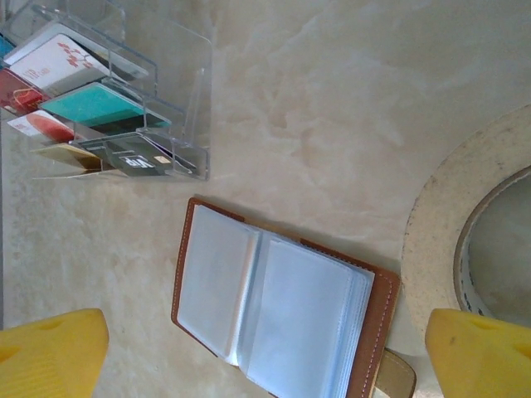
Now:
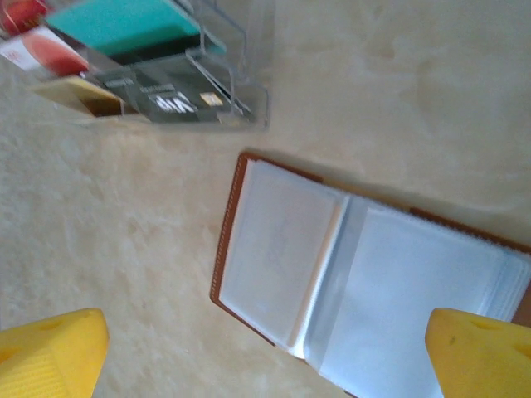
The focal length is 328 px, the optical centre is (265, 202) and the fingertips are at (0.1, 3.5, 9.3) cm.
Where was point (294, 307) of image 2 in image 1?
[227, 322]
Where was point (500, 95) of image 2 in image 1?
[351, 155]
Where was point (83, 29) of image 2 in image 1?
[68, 111]
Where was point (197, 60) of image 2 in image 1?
[145, 134]
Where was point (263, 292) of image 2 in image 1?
[206, 311]
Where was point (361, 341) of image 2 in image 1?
[273, 347]
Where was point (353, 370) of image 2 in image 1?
[270, 372]
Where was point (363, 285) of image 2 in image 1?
[272, 302]
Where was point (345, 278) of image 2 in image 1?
[260, 297]
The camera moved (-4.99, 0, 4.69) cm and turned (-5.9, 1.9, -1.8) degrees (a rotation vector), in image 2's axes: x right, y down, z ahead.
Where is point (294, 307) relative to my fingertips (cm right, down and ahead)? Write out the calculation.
Same point in image 1: (227, 322)
Lens distortion: small
With the camera's turn undone = (227, 322) rotated by (5.9, -1.9, 1.8) degrees = (214, 284)
Disparity in x = 214 − 294 = -80 px
Pixels from centre = 214 − 265 = -51 px
Depth = (focal length × move right − pixels from centre × move ahead) / disparity = (328 × (-4.99) − (-51) × 4.69) / (-80) = (-1636.72 − (-239.19)) / (-80) = -1397.53 / (-80) = 17.5 cm
Right of the camera = (x − centre x) × depth / focal length = (294 − 265) × 17.5 / 328 = 1.5 cm
Down from the camera = (y − centre y) × depth / focal length = (307 − 202) × 17.5 / 328 = 5.6 cm
Offset = (right, down, depth) − fingertips = (1.5, 5.6, 17.5) − (0.1, 3.5, 9.3) = (1.4, 2.1, 8.2) cm
Between the fingers? no
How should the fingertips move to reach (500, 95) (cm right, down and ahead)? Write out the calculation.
Same point in image 1: (351, 155)
Lens distortion: small
With the camera's turn undone = (351, 155) rotated by (5.9, -1.9, 1.8) degrees = (343, 123)
Disparity in x = 343 − 500 = -157 px
Pixels from centre = 343 − 265 = 78 px
Depth = (focal length × move right − pixels from centre × move ahead) / disparity = (328 × (-4.99) − 78 × 4.69) / (-157) = (-1636.72 − 365.82) / (-157) = -2002.54 / (-157) = 12.8 cm
Right of the camera = (x − centre x) × depth / focal length = (500 − 265) × 12.8 / 328 = 9.2 cm
Down from the camera = (y − centre y) × depth / focal length = (95 − 202) × 12.8 / 328 = -4.2 cm
Offset = (right, down, depth) − fingertips = (9.2, -4.2, 12.8) − (0.1, 3.5, 9.3) = (9.1, -7.7, 3.5) cm
Between the fingers? no
